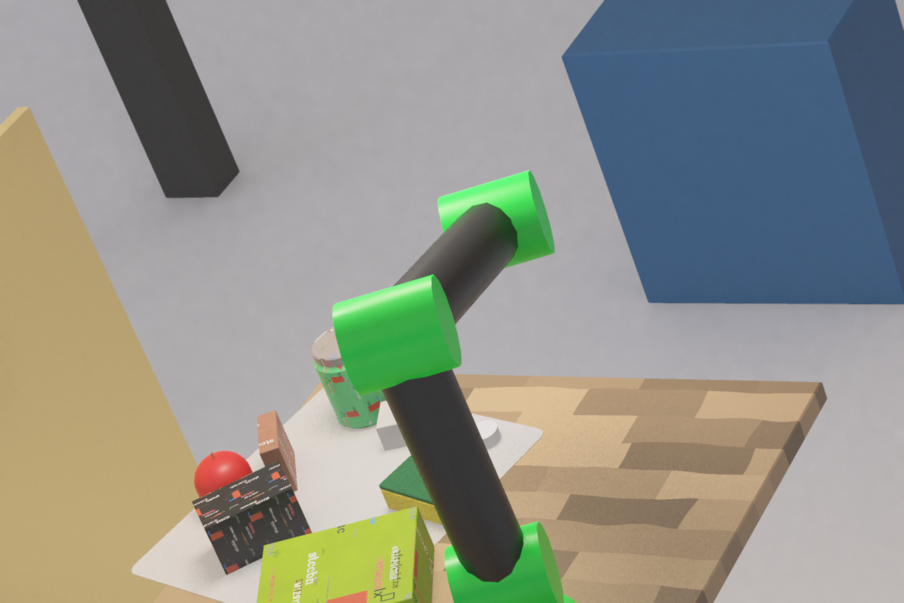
Relative to the camera, the box at (251, 516) sits at a depth of 3.54 metres.
Pixel (354, 390) has a depth from the camera of 3.70 metres.
Relative to the camera, pixel (431, 514) sits at a depth of 3.50 metres.
The estimated depth of pixel (609, 82) from the camera is 4.86 metres.
When pixel (35, 188) and pixel (414, 284) are compared by distance to the camera, the closer is pixel (414, 284).
Along the camera's viewing axis, pixel (273, 593) is 3.39 metres out.
